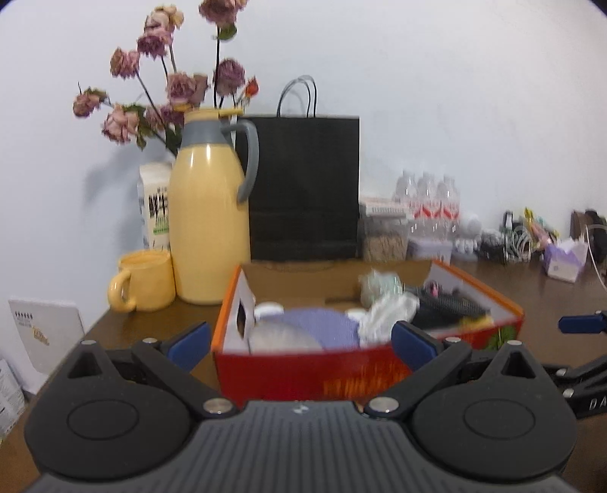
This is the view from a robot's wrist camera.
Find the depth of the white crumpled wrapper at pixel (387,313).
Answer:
Approximately 0.289m.
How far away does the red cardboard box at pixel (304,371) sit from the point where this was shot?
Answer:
Approximately 0.216m.
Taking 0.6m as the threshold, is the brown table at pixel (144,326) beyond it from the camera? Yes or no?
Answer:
No.
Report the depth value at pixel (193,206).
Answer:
Approximately 0.402m.
